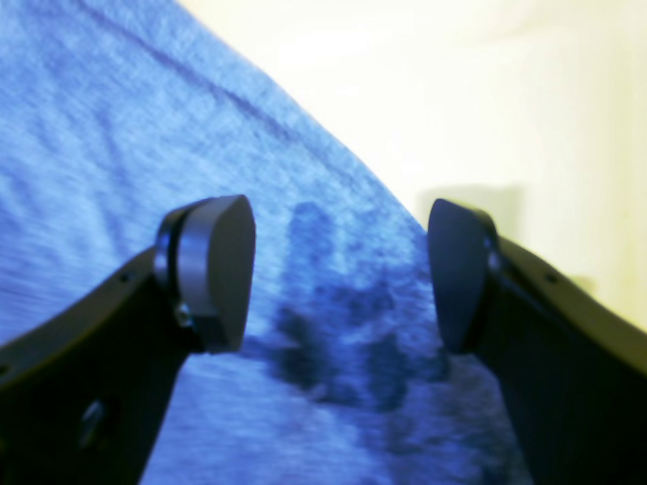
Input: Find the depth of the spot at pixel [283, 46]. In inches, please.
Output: 6.2 in
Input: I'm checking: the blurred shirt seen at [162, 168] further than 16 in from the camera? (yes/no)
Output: No
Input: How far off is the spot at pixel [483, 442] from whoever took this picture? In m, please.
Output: 0.158 m
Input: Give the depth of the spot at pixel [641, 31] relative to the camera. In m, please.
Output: 0.118 m
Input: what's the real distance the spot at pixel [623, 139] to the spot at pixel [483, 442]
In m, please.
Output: 0.137 m
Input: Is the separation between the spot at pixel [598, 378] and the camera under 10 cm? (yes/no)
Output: Yes
